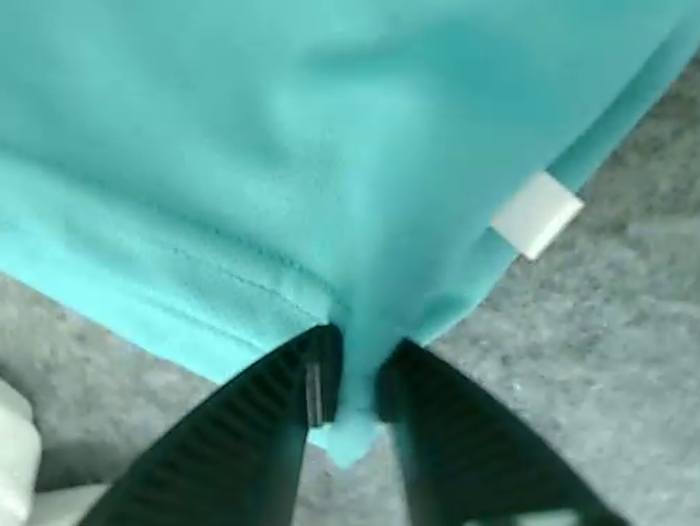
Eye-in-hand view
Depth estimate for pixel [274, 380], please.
Approximately 0.111m.

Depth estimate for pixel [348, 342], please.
Close to 0.127m.

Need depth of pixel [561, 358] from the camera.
0.163m from the camera.

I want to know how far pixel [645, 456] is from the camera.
0.181m from the camera.

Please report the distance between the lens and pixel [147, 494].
Maybe 0.088m.

